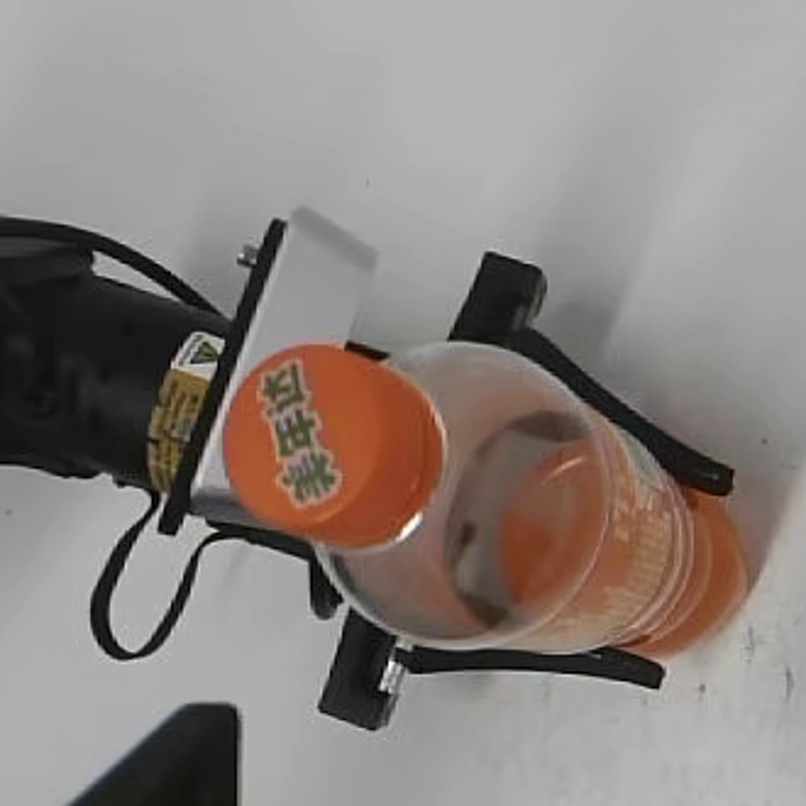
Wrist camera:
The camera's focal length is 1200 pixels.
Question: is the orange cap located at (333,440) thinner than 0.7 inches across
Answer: Nope

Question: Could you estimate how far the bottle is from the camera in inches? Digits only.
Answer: 8.1

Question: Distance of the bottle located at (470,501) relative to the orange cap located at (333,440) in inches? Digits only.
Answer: 1.3

